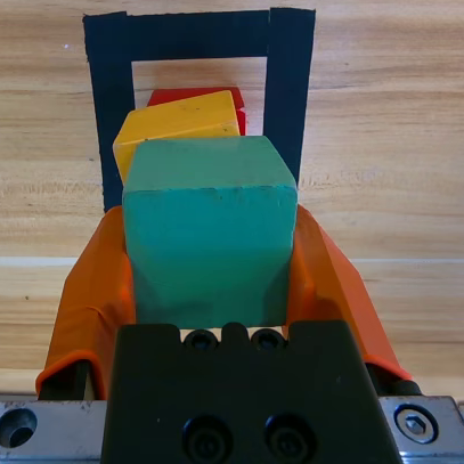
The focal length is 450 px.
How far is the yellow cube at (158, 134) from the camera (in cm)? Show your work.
Actual size ≈ 4.8 cm
Edge pixels: (114, 152), (234, 103)
Size in the image = √((234 − 114)² + (152 − 103)²) = 130 px
Depth = focal length × actual size ÷ size in the image = 450 × 4.8 ÷ 130 = 16.6 cm
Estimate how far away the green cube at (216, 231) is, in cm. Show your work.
Actual size ≈ 4.2 cm
Edge pixels: (125, 233), (295, 230)
Size in the image = √((295 − 125)² + (233 − 230)²) = 170 px
Depth = focal length × actual size ÷ size in the image = 450 × 4.2 ÷ 170 = 11.1 cm
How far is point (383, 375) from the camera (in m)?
0.084
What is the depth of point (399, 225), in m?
0.239
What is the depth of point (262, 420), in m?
0.064
